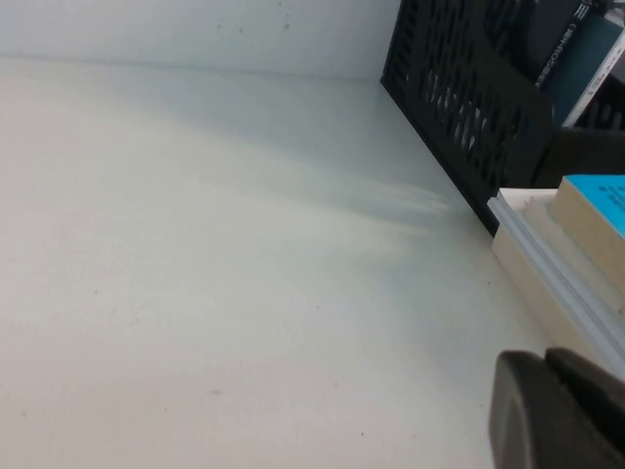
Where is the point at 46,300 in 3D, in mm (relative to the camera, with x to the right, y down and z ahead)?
(-135, 30, 306)

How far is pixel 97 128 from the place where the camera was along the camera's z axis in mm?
444

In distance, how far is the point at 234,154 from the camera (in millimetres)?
452

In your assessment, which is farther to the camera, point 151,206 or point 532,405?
point 151,206

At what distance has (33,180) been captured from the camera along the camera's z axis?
0.383m

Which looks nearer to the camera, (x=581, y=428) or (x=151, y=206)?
(x=581, y=428)

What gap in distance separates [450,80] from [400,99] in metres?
0.090

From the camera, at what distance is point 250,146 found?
0.466 m

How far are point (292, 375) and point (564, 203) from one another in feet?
0.607

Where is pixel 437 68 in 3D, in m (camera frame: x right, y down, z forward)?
(0.110, -0.148, 0.505)

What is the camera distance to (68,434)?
251 millimetres

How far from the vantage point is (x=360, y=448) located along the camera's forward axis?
270mm

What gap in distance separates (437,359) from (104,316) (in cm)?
17.7

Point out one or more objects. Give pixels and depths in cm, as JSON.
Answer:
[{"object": "stand", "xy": [458, 89], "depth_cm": 47.3}]

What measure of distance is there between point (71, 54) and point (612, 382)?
0.527 m

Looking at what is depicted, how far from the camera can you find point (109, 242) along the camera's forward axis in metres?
0.349

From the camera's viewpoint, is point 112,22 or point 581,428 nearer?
point 581,428

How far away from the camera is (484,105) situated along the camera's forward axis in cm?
43.9
